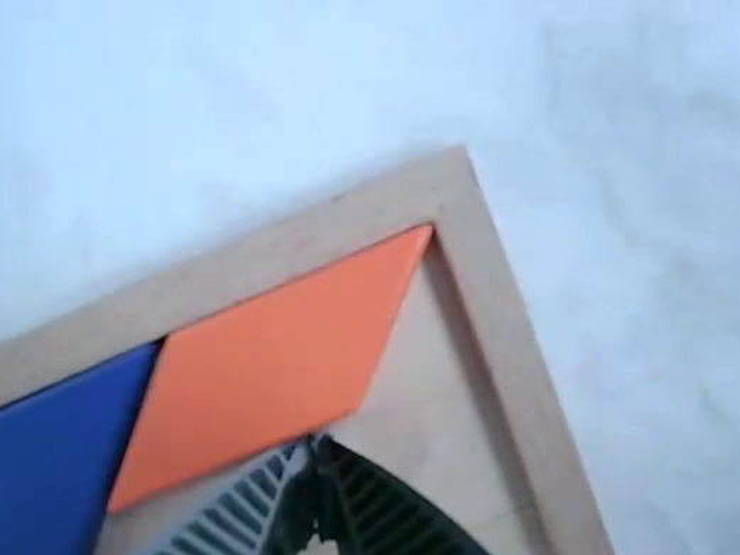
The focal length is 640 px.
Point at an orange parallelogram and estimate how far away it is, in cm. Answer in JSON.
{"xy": [276, 364], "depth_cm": 12.5}
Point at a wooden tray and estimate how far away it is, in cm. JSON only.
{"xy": [500, 334], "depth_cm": 12.6}
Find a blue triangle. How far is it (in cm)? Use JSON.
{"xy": [33, 474], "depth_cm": 12.8}
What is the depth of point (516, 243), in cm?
12.3
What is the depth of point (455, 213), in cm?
12.1
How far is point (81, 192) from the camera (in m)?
0.119
